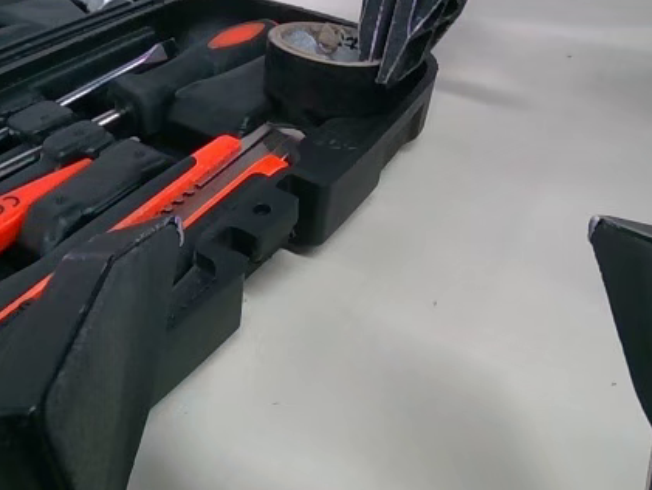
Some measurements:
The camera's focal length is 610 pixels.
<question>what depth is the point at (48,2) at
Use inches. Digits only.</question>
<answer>11.3</answer>
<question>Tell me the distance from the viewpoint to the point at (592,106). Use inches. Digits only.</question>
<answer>10.3</answer>
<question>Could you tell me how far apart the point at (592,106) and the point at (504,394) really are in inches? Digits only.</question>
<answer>6.4</answer>
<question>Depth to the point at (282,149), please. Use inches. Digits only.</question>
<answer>7.9</answer>
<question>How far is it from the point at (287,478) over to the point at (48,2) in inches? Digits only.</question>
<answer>10.1</answer>
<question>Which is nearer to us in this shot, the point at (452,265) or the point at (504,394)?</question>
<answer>point at (504,394)</answer>
